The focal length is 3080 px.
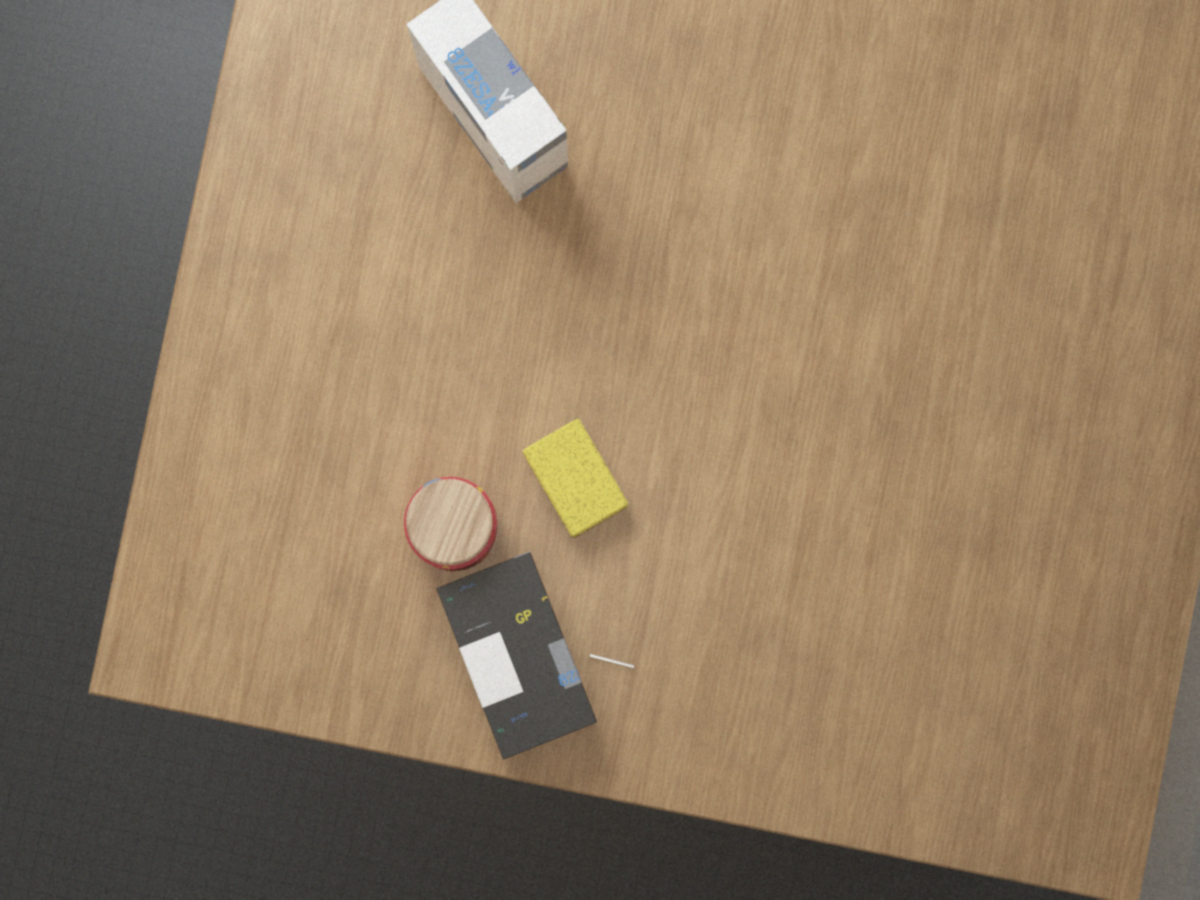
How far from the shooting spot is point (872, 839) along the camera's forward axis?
2.837 m

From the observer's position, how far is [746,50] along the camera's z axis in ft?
9.468

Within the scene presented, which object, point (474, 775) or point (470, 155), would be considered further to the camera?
point (474, 775)

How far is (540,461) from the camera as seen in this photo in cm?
282.8

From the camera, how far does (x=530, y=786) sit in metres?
3.696

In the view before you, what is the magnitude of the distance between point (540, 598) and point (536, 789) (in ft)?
3.112

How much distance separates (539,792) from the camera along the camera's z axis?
3695mm

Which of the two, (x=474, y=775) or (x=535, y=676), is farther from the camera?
(x=474, y=775)

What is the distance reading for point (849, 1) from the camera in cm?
288.9

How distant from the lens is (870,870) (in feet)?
12.107

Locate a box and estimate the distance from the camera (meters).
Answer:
(489, 95), 2.681 meters

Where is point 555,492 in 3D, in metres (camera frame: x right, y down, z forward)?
(-0.041, 0.039, 2.826)

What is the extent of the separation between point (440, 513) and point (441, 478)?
38mm

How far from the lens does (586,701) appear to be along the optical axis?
2781mm

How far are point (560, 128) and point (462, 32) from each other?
120 millimetres

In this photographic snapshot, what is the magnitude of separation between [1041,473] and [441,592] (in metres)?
0.568

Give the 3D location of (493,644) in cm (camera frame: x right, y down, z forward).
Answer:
(-9.6, 17.6, 278.4)
